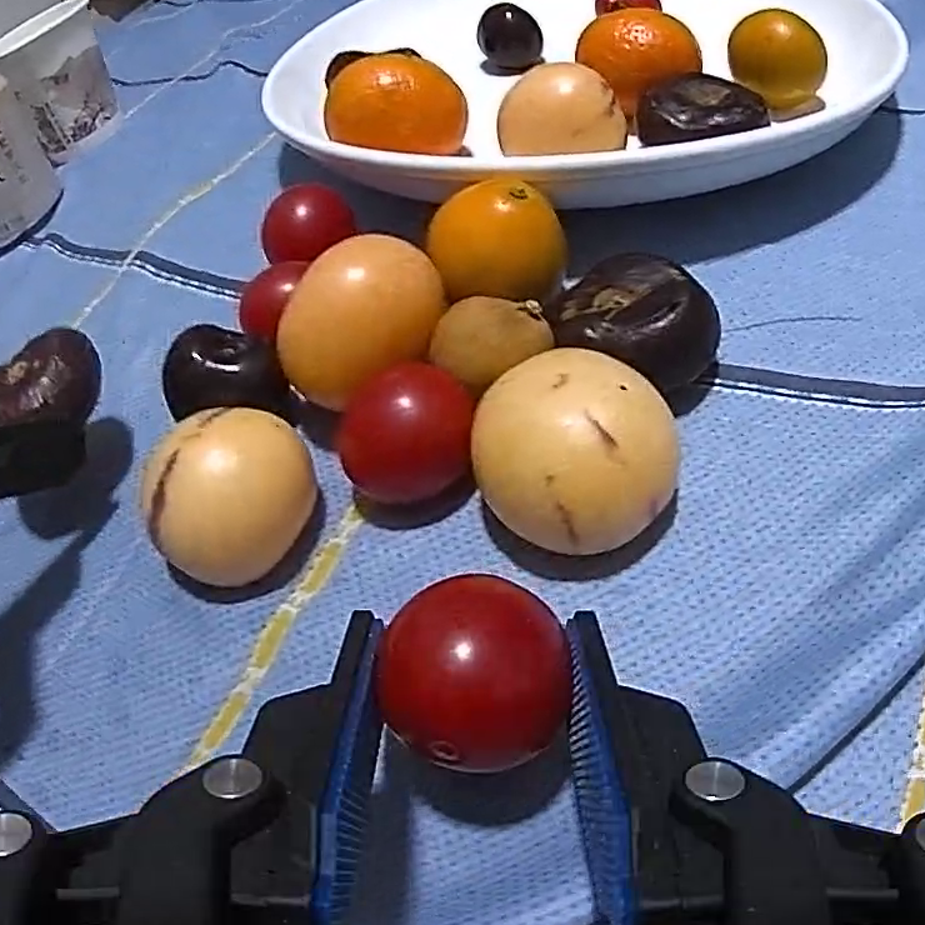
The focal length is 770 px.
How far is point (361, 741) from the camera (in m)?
0.094
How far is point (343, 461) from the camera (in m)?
0.168
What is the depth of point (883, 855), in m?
0.067
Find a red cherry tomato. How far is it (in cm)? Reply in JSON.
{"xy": [471, 670], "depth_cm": 10.2}
